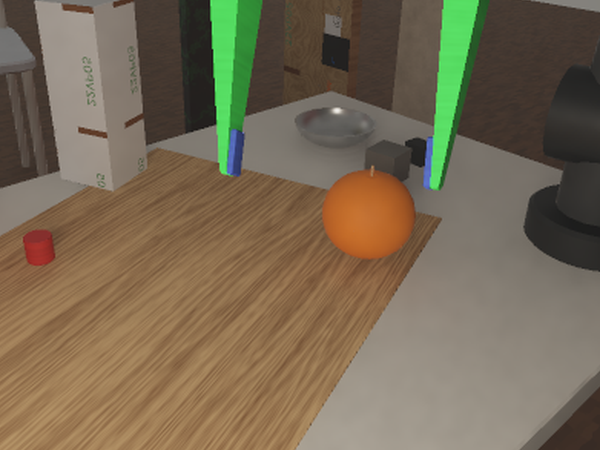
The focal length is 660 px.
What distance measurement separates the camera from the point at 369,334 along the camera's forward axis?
0.522 meters

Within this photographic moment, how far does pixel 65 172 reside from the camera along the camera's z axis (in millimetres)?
724

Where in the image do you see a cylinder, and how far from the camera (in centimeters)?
[39, 248], 57.2 centimeters

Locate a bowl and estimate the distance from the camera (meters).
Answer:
[335, 126], 0.883 meters

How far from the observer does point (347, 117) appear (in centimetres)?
88.4

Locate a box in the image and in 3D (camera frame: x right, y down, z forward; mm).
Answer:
(94, 86), at (-210, -141, 652)

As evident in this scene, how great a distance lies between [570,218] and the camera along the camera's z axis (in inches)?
24.45

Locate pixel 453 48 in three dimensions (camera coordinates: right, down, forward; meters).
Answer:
(0.046, -0.053, 0.196)

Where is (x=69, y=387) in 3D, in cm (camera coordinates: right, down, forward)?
(-16.0, 11.3, 45.5)

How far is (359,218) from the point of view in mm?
563

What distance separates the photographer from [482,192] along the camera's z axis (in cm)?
74.0

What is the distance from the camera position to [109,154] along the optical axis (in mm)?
686

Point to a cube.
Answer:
(389,158)

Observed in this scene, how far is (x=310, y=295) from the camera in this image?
0.558m
